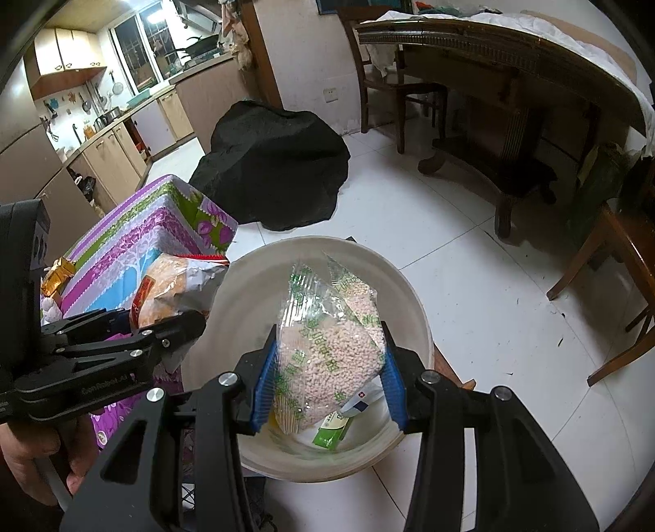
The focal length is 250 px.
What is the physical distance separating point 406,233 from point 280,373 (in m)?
0.88

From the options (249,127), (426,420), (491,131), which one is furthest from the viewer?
(249,127)

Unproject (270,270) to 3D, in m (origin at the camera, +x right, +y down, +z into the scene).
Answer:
(-0.071, -0.001, 0.299)

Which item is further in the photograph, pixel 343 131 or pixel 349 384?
pixel 343 131

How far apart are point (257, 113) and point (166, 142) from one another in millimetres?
2074

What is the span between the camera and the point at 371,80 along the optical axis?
3.866ft

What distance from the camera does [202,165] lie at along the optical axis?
1167 millimetres

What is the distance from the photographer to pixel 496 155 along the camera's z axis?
0.78m

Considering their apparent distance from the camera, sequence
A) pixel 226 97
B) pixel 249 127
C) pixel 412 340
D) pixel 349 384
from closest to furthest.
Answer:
1. pixel 349 384
2. pixel 412 340
3. pixel 249 127
4. pixel 226 97

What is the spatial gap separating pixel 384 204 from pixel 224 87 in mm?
1280

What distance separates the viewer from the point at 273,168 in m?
1.03

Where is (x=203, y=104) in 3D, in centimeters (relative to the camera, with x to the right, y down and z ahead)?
(-80.8, -106.8, 120.1)

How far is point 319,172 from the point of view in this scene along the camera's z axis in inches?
44.11

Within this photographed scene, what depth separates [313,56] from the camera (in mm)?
1052

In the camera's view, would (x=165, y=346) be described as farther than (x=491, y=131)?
No

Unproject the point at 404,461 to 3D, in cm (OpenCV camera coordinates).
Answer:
(18.5, 47.3, 46.9)

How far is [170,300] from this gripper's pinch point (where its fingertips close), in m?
0.10

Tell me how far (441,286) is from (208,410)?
0.79 metres

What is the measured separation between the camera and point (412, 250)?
2.802 ft

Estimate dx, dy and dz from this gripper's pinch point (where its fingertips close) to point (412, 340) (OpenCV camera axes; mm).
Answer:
(75, 27, 86)

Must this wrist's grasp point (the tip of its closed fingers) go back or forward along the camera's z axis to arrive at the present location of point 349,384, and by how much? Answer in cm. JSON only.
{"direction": "back", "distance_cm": 3.0}

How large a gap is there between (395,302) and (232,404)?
7.98 inches

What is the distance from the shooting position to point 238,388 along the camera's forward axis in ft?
0.24

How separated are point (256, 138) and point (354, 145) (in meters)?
0.65

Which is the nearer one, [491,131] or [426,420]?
[426,420]

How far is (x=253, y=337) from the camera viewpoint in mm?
332

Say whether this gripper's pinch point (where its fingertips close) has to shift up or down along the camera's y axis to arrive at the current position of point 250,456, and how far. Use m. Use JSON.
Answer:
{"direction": "down", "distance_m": 0.127}
